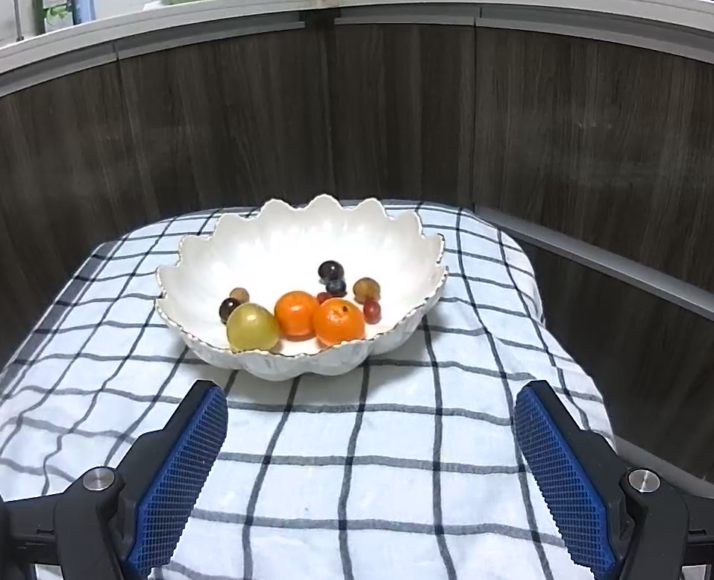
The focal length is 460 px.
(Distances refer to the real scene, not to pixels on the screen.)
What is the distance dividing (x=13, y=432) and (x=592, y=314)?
2.565ft

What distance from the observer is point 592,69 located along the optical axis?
0.507 metres

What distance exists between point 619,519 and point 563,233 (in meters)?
0.672

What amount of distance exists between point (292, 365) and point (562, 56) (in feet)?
1.767

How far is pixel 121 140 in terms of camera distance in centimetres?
68.6

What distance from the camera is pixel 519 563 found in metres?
0.225

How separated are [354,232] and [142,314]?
0.264m

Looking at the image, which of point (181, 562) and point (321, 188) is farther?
point (321, 188)

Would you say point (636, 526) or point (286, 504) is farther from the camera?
point (286, 504)

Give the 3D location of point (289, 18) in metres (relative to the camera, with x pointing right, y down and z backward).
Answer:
(-0.139, -0.539, -0.796)

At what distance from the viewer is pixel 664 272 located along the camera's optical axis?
0.555 metres

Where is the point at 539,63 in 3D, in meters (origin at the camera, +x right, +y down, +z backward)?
(0.261, -0.323, -0.565)

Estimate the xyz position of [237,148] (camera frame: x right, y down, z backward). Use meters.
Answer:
(-0.236, -0.276, -0.852)

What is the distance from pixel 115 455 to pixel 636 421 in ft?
2.544

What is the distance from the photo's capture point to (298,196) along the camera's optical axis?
39.51 inches

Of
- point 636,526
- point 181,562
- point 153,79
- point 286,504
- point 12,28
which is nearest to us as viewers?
point 636,526

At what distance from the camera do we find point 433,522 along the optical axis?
26.8cm

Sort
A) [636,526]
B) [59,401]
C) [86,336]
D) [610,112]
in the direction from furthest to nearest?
[610,112], [86,336], [59,401], [636,526]

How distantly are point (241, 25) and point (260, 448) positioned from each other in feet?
2.459

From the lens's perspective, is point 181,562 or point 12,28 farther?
point 12,28

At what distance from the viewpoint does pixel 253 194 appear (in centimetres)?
92.1

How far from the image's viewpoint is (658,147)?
1.592 ft

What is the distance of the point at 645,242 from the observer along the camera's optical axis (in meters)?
0.559
